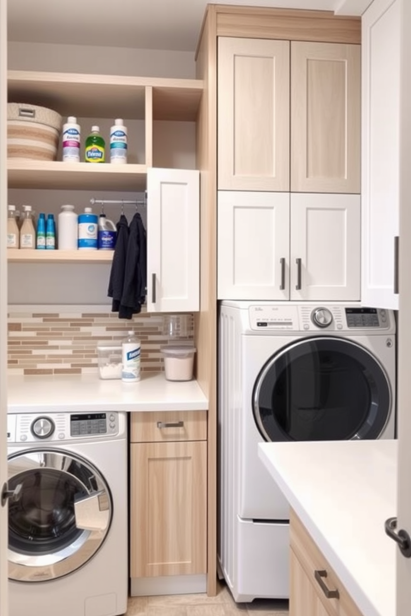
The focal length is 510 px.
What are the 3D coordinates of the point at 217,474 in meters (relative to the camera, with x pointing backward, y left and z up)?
(-2.31, -0.06, -0.75)

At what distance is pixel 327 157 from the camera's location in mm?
2199

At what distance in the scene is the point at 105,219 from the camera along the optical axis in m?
2.51

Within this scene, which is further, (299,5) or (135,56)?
(135,56)

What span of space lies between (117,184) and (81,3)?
790 millimetres

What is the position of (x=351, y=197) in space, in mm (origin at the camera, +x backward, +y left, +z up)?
(-2221, -638, 482)

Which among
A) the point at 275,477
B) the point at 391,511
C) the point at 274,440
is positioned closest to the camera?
the point at 391,511

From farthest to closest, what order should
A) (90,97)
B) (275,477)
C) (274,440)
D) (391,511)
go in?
(90,97)
(274,440)
(275,477)
(391,511)

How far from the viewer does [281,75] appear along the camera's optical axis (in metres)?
2.17

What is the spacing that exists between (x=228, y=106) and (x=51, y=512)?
6.03ft

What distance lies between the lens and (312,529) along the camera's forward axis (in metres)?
1.01

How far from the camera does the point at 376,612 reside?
744mm

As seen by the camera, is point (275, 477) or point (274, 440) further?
point (274, 440)

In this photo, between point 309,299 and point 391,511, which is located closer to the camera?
point 391,511

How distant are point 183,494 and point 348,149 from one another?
5.41 feet

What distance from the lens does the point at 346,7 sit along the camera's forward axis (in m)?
2.08

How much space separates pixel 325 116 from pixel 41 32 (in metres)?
1.46

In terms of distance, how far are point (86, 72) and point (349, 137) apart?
142 centimetres

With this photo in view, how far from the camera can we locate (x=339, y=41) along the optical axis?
7.19ft

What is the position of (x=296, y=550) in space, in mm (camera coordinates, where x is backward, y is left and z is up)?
(-1238, -222, -590)

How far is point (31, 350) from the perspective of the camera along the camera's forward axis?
2.67 meters

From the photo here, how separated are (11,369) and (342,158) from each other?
6.30ft

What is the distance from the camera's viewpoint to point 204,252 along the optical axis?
225 centimetres
